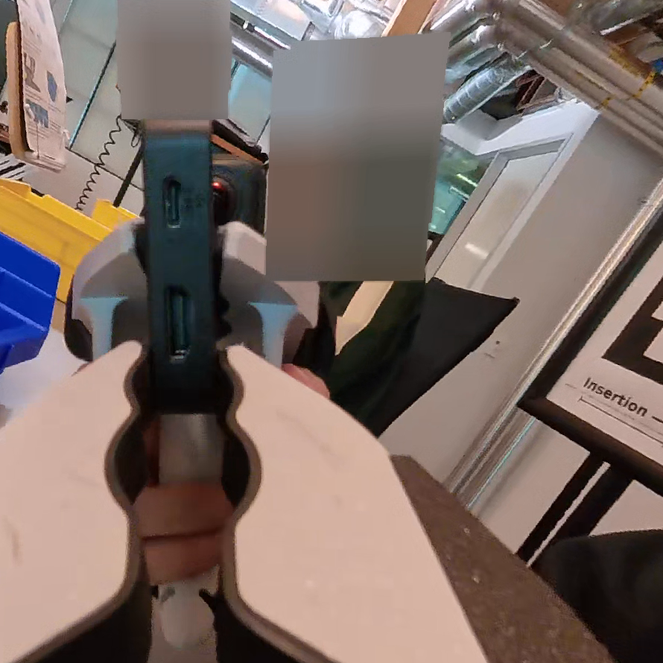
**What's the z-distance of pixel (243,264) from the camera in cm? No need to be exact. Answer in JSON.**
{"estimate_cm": 13}

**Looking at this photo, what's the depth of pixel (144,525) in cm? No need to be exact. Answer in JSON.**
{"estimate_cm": 18}

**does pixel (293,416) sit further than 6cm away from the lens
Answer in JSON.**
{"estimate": true}

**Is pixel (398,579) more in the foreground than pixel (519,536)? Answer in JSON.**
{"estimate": true}

